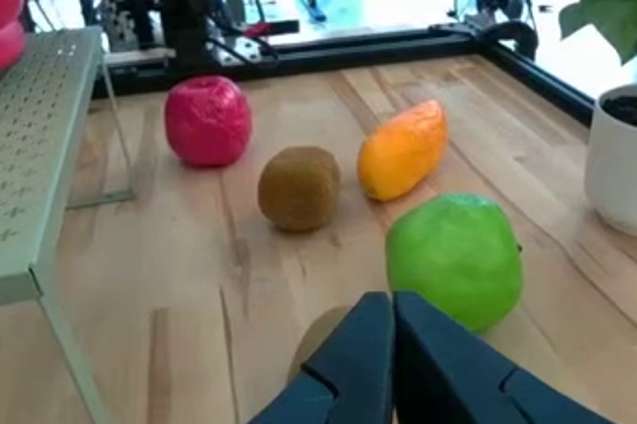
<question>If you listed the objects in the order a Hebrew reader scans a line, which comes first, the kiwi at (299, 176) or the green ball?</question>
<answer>the green ball</answer>
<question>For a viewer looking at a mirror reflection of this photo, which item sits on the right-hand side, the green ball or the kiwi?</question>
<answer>the kiwi</answer>
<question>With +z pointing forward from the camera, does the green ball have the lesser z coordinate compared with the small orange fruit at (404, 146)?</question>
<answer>yes</answer>
